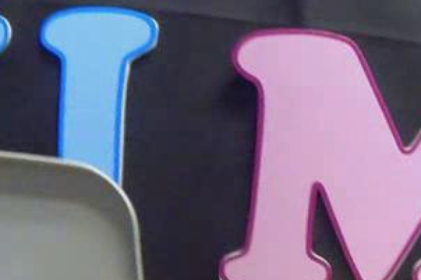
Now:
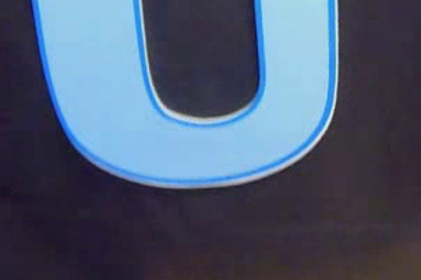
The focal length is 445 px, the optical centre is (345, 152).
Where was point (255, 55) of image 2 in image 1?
[56, 150]
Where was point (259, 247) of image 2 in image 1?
out of view
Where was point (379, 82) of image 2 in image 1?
[155, 185]
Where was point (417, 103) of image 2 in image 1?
[200, 211]
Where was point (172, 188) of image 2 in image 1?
out of view
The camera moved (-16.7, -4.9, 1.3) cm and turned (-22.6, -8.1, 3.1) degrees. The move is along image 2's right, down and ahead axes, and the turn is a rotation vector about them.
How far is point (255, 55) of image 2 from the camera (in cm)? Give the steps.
Same point in image 1: (56, 150)
Lens distortion: too large to triangulate
Depth ~ 38.8 cm
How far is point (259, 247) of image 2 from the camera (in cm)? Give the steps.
Same point in image 1: out of view, so can't triangulate
Depth ~ 50.8 cm
